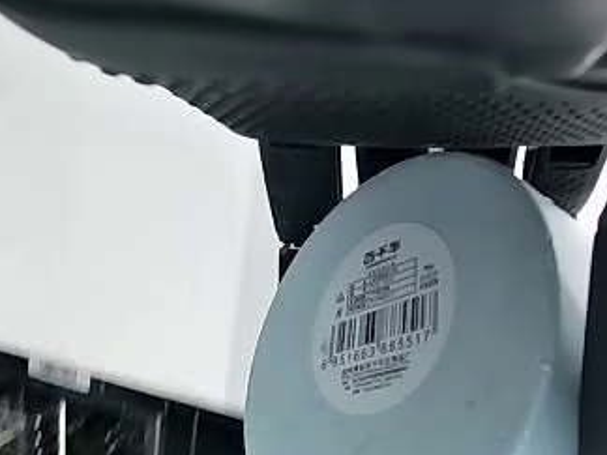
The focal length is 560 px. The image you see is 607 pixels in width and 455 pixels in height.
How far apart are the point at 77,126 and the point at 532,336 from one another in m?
0.46

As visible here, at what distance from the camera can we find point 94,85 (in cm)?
45.9

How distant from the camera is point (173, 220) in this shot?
0.47 meters

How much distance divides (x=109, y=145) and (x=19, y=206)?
0.10m

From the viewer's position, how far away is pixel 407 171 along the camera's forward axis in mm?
100

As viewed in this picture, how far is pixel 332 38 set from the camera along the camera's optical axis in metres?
0.06

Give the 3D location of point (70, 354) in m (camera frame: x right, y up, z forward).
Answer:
(-0.199, -0.114, 0.536)

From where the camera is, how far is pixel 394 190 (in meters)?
0.10

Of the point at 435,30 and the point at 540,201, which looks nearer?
the point at 435,30

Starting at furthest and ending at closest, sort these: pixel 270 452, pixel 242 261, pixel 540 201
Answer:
pixel 242 261 > pixel 270 452 > pixel 540 201

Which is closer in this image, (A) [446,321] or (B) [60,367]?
(A) [446,321]

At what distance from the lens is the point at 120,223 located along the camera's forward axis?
48.1cm

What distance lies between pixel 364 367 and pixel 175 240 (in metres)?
0.40

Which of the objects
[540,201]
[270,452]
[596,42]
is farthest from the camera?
[270,452]

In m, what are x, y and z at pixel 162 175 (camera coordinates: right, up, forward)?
(-0.100, 0.037, 0.459)

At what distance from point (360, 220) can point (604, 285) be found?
0.06 meters

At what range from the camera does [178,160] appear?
0.45 metres

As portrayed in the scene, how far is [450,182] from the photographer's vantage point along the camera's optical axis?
0.297ft

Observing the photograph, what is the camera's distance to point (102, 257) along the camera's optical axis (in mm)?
496

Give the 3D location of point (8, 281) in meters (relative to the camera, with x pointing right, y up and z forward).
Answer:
(-0.240, -0.049, 0.533)

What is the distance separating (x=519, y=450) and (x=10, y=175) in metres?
0.51

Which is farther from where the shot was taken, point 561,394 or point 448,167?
point 448,167

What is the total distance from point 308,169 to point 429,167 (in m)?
0.04
